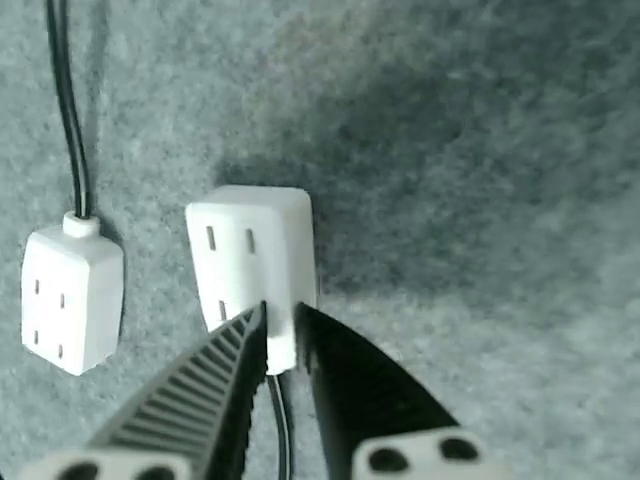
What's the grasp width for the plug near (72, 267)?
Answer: 4.3 centimetres
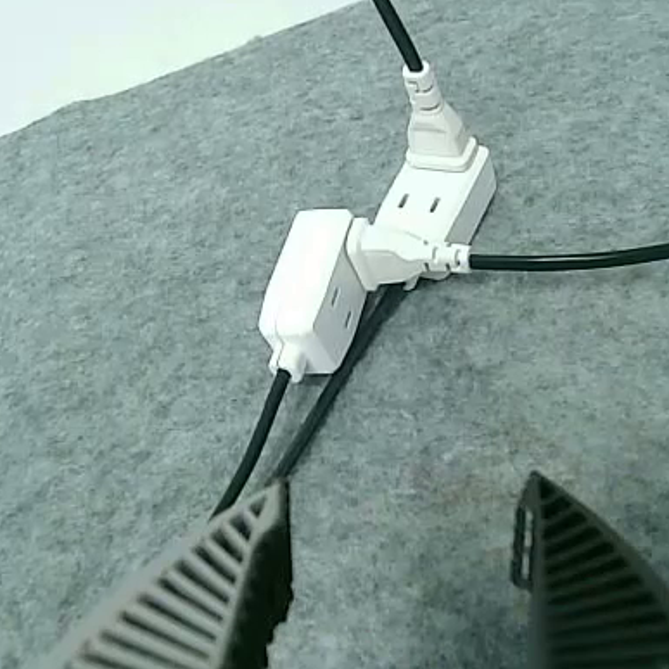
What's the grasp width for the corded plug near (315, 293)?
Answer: 3.2 centimetres
